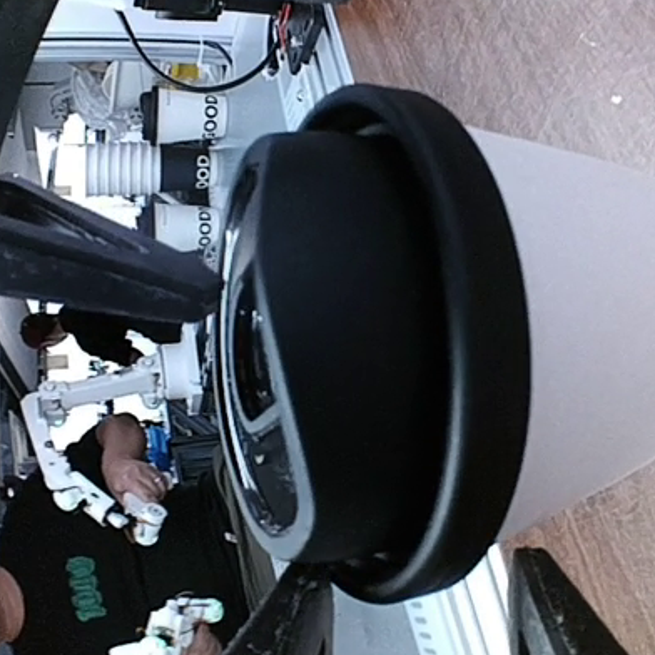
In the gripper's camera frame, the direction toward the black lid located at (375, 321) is up.
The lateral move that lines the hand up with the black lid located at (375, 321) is 6 mm to the left.
